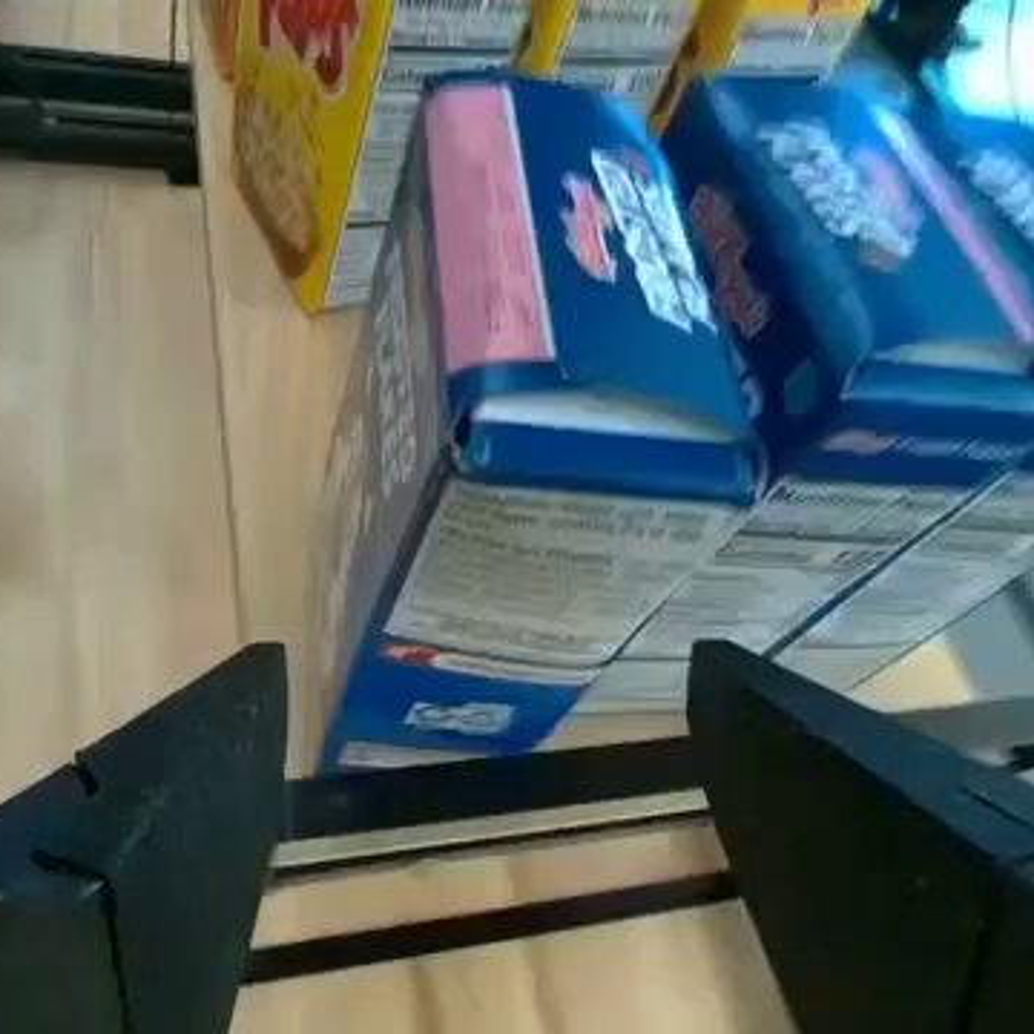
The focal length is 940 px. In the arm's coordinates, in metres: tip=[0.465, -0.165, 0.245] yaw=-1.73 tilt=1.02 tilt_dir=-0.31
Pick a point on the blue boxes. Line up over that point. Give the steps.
Blue boxes: pixel (595, 432)
Spot straight below the gripper: (377, 858)
Offset right in the picture ≈ 0.007 m
Offset up in the picture ≈ 0.024 m
Picture right, in the arm's axes = (cos(yaw), sin(yaw)) = (cos(-1.73), sin(-1.73)) = (-0.159, -0.987)
Picture up, in the arm's axes = (-sin(yaw), cos(yaw)) = (0.987, -0.159)
Move = offset right * picture right + offset up * picture up = 0.007 * (-0.159, -0.987) + 0.024 * (0.987, -0.159) = (0.023, -0.011) m
Goal = tip + move = (0.465, -0.165) + (0.023, -0.011) = (0.488, -0.176) m
Length of the move = sqrt(0.023^2 + (-0.011)^2) = 0.025 m
Lined up to begin with (within 0.02 m)? 0.025 >= 0.02, so no
